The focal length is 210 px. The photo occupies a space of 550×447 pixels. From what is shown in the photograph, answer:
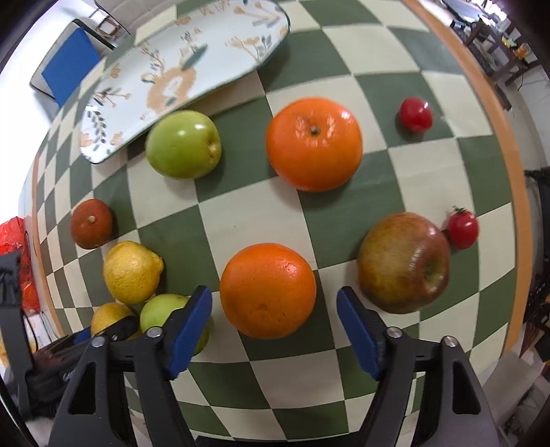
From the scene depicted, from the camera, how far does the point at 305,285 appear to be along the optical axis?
11.6 centimetres

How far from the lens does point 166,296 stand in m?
0.151

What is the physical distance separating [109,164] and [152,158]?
5.17 inches

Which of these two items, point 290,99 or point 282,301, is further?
point 290,99

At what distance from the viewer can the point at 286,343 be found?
0.166 metres

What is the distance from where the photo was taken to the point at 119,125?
0.573ft

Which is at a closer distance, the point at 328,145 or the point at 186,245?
the point at 328,145

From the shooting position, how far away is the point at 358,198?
0.149 metres

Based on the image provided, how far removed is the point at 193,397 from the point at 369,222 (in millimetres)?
279

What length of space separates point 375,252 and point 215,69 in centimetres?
20.4

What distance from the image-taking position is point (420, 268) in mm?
92

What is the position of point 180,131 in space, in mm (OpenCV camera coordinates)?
(-63, -69, 122)

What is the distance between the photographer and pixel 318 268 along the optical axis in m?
0.158

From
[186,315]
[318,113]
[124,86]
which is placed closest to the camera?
[186,315]

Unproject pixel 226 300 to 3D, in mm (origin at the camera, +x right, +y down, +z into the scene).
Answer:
(-30, 42, 126)

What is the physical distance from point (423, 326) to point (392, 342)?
132 millimetres

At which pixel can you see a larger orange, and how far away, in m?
(315, 143), 0.108 m

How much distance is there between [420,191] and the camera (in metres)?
0.138

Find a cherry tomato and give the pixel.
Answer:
(462,228)
